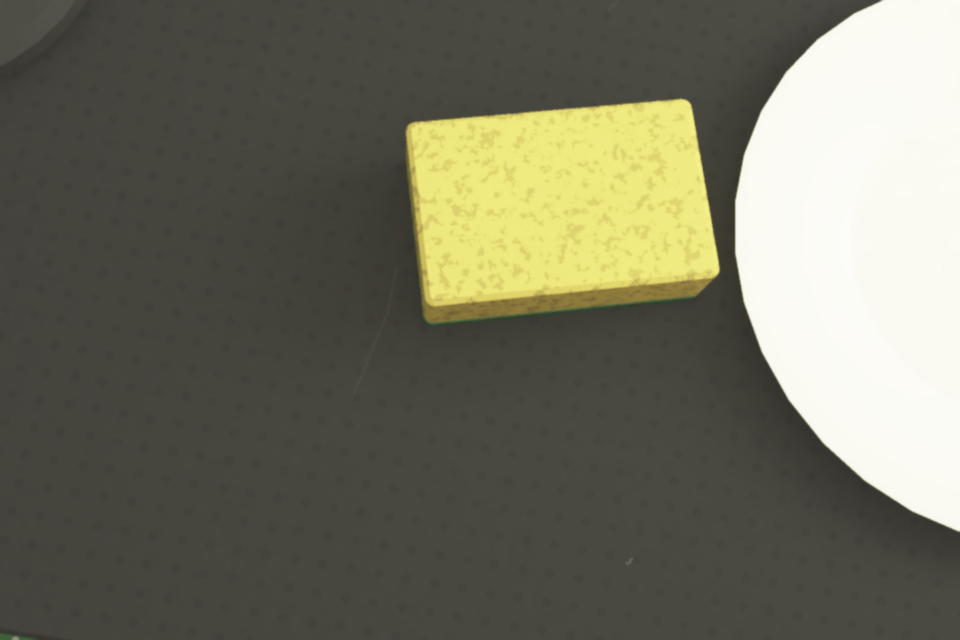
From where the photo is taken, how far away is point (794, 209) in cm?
46.2

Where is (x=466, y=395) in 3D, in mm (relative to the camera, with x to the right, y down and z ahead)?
(-5, 29, 447)

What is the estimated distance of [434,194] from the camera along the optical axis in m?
0.426

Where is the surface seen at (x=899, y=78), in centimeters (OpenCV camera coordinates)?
(17.6, -10.1, 47.9)

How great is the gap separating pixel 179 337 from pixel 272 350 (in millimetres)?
36

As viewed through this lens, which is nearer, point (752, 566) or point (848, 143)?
point (752, 566)

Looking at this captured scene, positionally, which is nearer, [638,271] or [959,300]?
[638,271]

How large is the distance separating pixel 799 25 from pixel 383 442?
25.2 centimetres

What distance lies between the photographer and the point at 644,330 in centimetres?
45.8

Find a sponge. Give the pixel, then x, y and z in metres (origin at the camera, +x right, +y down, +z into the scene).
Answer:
[558,212], at (0.029, -0.040, 0.427)

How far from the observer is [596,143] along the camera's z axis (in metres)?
0.435

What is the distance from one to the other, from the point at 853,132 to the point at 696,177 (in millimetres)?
86

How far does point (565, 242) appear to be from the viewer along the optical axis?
0.425 metres

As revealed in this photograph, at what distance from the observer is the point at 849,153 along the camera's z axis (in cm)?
47.3

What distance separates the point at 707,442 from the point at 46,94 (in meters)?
0.299

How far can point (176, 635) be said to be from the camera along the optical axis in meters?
0.419

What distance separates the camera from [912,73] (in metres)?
0.480
